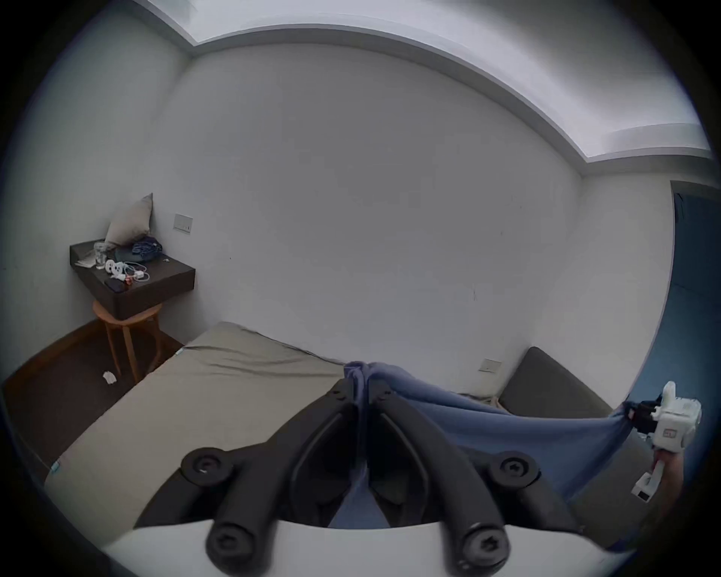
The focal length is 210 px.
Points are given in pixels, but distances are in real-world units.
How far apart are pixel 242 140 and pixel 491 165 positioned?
1385 mm

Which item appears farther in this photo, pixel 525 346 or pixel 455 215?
pixel 525 346

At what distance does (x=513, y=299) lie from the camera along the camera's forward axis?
1.09 meters

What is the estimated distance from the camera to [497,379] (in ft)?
4.08

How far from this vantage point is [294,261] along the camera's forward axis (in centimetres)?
105.3

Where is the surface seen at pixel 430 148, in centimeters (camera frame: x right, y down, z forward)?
(35.3, -71.4, 89.8)

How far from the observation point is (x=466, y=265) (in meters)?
1.05

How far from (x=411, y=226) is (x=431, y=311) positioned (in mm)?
463

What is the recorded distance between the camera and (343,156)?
0.92 metres

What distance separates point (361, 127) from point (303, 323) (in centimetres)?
108.3

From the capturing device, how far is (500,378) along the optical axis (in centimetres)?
124.1

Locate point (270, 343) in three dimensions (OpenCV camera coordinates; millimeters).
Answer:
(-510, 304, 1118)

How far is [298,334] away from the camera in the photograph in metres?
1.16

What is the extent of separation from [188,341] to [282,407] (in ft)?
3.43

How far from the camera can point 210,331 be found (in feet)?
3.19

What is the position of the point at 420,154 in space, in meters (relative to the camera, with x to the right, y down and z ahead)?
(0.299, -0.678, 0.908)

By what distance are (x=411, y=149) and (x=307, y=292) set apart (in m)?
0.91

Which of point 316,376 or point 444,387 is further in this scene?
point 444,387

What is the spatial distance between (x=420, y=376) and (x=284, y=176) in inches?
54.26

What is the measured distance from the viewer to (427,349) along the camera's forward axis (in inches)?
46.24
